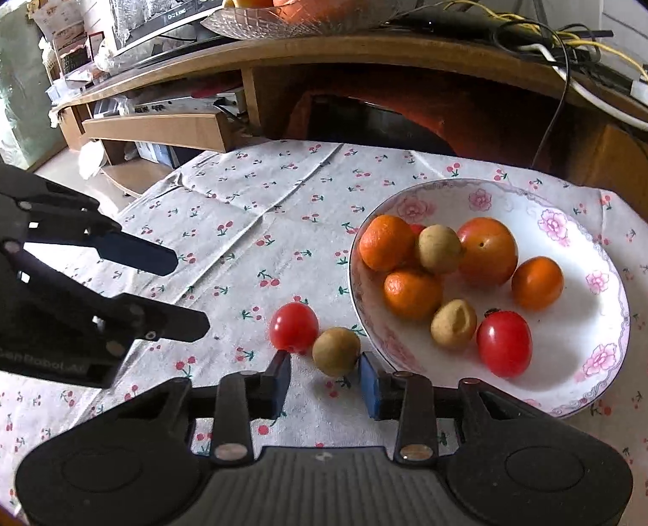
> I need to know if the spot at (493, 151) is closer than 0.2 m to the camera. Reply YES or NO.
NO
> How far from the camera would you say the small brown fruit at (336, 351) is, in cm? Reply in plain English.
The distance from the camera to the small brown fruit at (336, 351) is 14.2 cm.
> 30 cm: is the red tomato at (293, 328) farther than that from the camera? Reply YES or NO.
NO
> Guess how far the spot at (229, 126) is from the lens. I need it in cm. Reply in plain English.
Looking through the camera, the spot at (229, 126) is about 36.0 cm away.
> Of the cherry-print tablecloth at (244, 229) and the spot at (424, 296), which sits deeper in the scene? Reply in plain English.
From the camera's viewpoint, the farther of the cherry-print tablecloth at (244, 229) and the spot at (424, 296) is the cherry-print tablecloth at (244, 229).
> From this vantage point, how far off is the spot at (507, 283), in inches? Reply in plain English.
The spot at (507, 283) lies at roughly 6.8 in from the camera.
